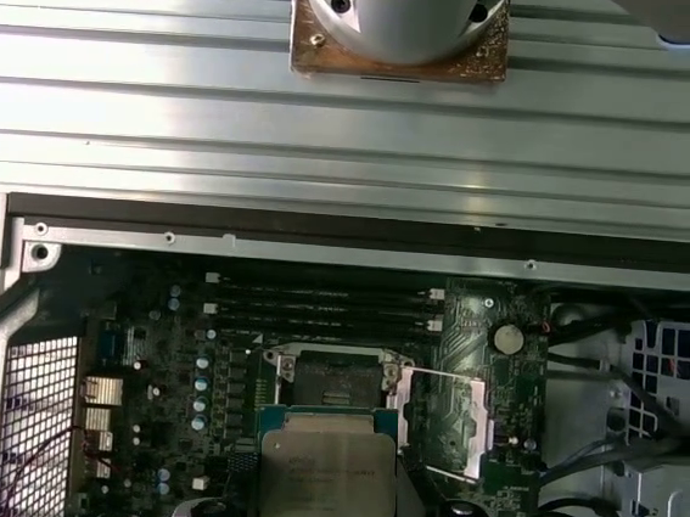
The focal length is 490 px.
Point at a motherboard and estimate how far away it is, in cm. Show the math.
Pixel: (207, 343)
Opposite edges: (81, 381), (542, 407)
Apparent size = sqrt((542 - 81)^2 + (407 - 381)^2) = 462 px
Real size ≈ 30.5 cm
Distance = focal length * real size / apparent size = 490 * 30.5 / 462 = 32.3 cm
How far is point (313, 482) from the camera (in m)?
0.15
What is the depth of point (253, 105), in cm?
35.9
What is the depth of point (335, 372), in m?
0.33
